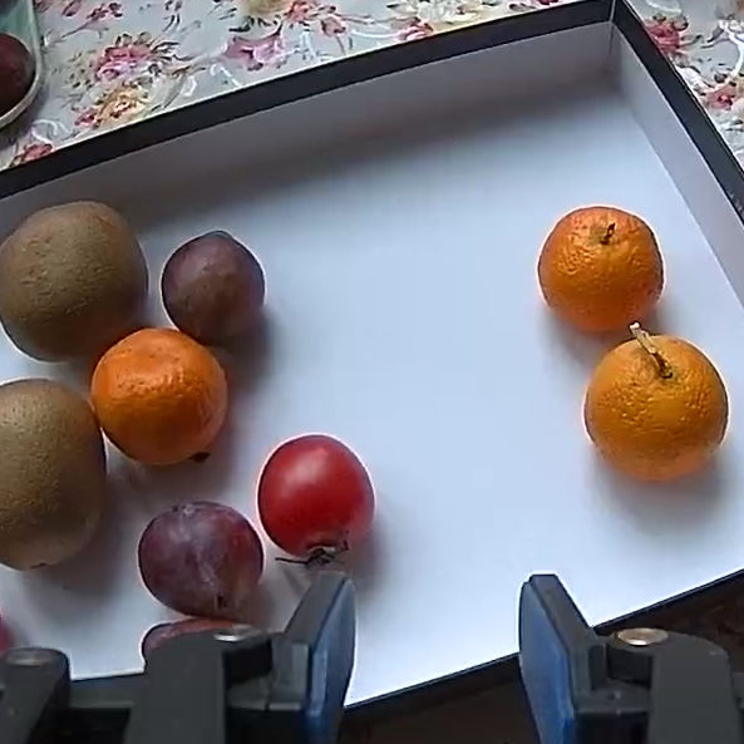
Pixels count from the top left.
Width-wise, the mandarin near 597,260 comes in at 0.04 meters.
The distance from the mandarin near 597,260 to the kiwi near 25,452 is 0.18 meters.
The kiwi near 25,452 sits 0.25 meters from the camera.
